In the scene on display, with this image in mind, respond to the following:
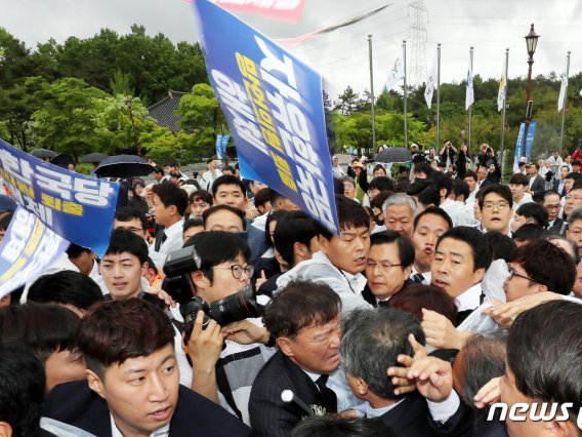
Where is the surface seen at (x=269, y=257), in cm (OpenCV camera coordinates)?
(-19, 36, 471)

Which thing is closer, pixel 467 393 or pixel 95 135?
pixel 467 393

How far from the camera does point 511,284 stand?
301cm

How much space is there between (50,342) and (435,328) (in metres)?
1.70

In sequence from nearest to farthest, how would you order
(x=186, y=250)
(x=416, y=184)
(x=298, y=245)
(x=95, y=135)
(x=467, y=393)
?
1. (x=467, y=393)
2. (x=186, y=250)
3. (x=298, y=245)
4. (x=416, y=184)
5. (x=95, y=135)

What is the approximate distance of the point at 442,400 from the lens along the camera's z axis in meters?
1.83

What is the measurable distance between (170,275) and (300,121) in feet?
3.29

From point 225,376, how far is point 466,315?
1598 millimetres

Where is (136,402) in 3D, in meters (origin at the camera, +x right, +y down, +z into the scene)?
(-0.57, 0.68, 1.92)

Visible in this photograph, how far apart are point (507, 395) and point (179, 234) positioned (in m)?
4.29

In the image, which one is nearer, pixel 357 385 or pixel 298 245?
pixel 357 385

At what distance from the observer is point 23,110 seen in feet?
94.9

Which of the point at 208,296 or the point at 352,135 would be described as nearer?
the point at 208,296

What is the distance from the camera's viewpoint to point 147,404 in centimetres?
191

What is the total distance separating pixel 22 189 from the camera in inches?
106

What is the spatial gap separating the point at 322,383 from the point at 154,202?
380 cm

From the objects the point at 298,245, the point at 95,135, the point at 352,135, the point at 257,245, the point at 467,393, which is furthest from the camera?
the point at 352,135

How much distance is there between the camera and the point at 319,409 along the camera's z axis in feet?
7.10

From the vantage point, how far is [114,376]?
1.92 meters

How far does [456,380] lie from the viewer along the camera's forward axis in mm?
1862

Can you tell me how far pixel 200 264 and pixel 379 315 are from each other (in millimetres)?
1074

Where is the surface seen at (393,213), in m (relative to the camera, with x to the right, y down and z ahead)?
(1.01, -0.05, 5.06)

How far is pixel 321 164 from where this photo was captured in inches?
77.7
